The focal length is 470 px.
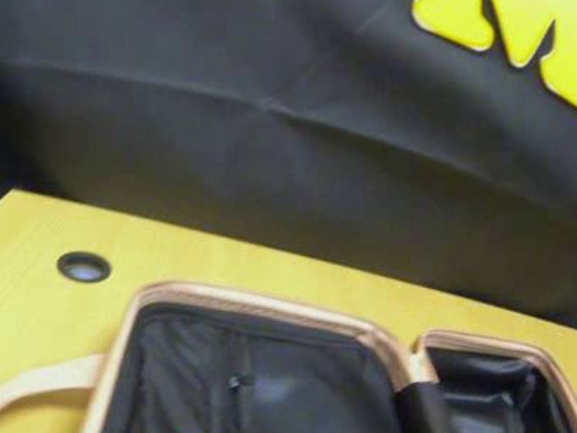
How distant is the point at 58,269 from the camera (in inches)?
15.23

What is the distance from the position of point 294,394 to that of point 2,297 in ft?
0.825

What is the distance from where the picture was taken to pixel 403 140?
55.0 cm

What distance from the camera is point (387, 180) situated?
1.870 feet

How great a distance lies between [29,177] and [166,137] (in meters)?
0.184

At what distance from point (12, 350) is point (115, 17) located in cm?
40.2

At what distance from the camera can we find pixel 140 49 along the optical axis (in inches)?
18.15

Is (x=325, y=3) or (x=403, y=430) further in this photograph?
(x=325, y=3)

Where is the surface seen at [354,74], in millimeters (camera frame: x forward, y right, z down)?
(513, 91, -179)

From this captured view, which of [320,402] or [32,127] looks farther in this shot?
[32,127]

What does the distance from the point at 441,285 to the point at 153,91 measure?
48.5cm

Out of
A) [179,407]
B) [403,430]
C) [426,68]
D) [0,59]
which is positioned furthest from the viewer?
[426,68]

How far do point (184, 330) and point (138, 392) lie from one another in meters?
0.077

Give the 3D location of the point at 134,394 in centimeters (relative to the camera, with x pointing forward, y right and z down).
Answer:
(23.9, -8.3, 11.8)

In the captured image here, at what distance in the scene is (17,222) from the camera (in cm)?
44.5

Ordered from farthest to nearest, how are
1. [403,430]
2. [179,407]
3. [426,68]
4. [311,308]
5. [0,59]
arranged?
[426,68] > [0,59] > [311,308] > [403,430] > [179,407]

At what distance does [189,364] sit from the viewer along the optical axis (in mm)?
286

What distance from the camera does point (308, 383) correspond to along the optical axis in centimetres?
31.1

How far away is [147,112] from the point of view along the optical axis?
492mm

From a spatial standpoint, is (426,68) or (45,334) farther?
(426,68)

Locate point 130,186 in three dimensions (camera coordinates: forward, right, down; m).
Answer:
(0.526, -0.187, -0.042)

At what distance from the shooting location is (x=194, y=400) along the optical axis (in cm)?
25.9

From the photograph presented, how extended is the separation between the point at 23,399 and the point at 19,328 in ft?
0.295
